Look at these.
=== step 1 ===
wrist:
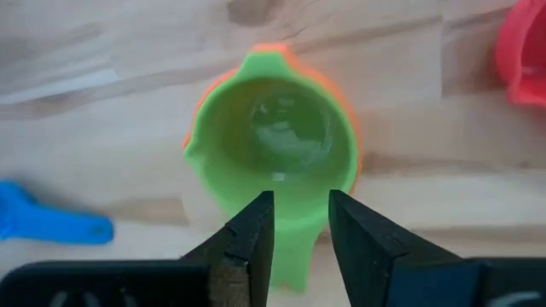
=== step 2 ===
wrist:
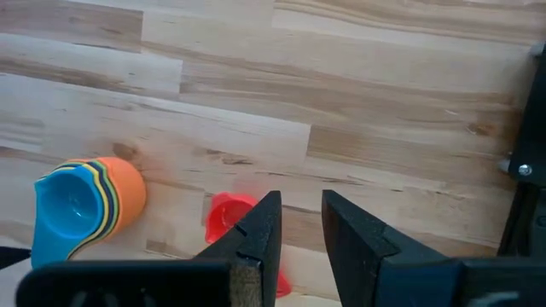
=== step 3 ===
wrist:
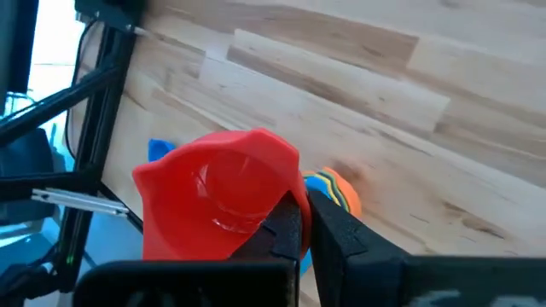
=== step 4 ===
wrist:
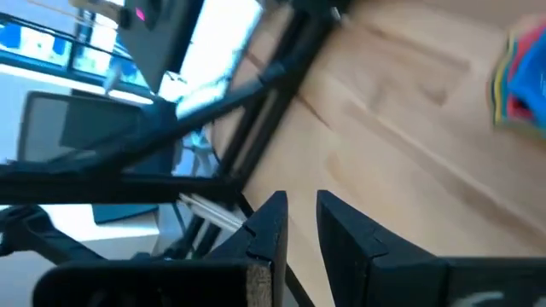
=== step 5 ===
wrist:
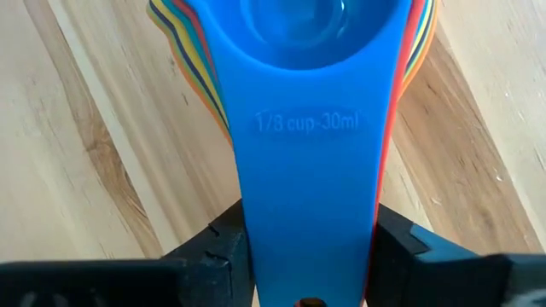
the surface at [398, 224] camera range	2.9 inches.
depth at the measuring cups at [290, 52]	2.7 inches.
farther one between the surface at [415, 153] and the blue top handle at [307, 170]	The surface at [415, 153].
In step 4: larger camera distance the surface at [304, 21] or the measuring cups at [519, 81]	The surface at [304, 21].
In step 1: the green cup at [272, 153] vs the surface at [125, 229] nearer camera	The green cup at [272, 153].
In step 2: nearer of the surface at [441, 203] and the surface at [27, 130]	The surface at [441, 203].
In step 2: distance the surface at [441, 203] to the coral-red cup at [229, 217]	8.6 inches.
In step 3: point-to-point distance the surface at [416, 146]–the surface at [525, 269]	10.2 inches.
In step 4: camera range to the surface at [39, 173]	11.5 inches.
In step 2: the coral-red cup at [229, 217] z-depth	11.7 inches.
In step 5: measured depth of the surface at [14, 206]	5.9 inches.
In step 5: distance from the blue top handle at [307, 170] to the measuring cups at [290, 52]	1.2 inches.
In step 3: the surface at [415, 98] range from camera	10.6 inches.
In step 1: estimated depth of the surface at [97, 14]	7.2 inches.
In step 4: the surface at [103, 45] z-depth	103.9 inches.
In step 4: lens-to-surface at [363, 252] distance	2.4 inches.
